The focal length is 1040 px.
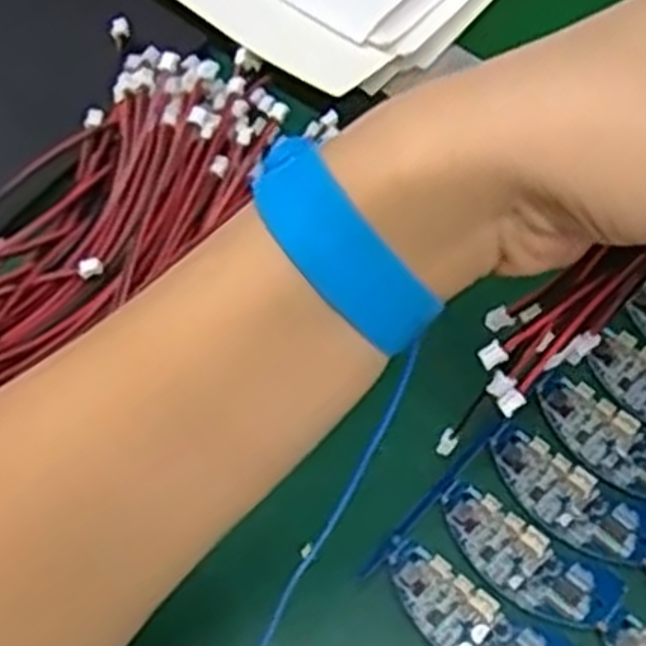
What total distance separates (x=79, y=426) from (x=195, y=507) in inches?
1.29

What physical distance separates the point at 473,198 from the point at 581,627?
16.0 cm

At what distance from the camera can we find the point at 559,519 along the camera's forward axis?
0.34 metres

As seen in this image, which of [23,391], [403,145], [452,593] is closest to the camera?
[403,145]

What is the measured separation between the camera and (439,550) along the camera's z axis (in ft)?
1.10

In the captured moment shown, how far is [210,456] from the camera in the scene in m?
0.24

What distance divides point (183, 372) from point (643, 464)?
0.18 m

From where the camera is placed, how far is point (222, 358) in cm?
23.7

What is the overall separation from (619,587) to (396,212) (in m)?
0.17

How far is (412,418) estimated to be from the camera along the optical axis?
1.130 ft

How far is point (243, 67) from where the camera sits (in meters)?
0.42

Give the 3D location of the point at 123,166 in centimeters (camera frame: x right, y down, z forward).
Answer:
(-7.2, -5.7, 39.3)

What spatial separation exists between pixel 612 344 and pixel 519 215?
13.9 centimetres

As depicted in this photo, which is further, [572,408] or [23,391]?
[572,408]

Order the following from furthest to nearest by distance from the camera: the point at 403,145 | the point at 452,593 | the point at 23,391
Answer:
the point at 452,593 > the point at 23,391 > the point at 403,145

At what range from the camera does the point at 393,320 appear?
252 millimetres

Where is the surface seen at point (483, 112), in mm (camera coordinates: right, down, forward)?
(35, -46, 226)

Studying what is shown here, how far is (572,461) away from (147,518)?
6.16 inches

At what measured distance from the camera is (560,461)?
342 millimetres

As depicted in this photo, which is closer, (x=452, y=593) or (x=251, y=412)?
(x=251, y=412)

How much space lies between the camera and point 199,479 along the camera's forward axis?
0.25 meters

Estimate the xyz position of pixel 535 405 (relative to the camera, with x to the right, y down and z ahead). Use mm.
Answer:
(74, 29, 356)

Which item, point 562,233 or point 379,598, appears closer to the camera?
point 562,233
